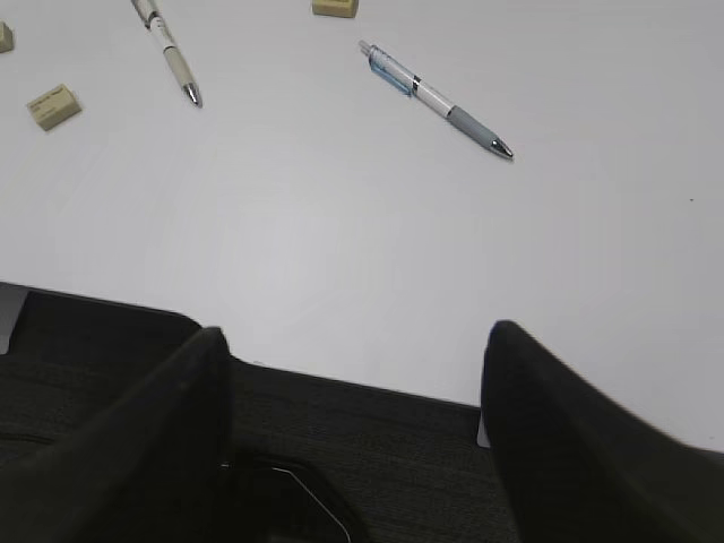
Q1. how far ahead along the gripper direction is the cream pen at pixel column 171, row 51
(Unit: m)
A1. 0.358

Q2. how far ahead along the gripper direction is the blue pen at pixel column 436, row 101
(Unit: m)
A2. 0.312

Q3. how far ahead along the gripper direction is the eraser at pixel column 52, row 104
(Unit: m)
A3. 0.332

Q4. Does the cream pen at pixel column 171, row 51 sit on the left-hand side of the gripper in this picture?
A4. Yes.

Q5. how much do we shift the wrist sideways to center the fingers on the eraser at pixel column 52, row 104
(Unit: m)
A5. 0.222 left

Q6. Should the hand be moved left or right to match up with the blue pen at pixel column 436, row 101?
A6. right

